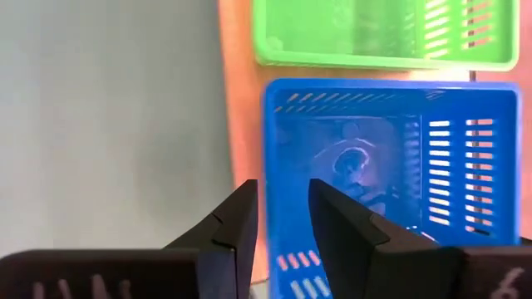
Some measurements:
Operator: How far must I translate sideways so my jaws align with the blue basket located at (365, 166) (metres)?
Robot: 0.061 m to the right
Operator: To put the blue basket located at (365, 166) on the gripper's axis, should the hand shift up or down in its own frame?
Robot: Down
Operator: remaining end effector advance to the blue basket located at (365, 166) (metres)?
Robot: Approximately 0.085 m
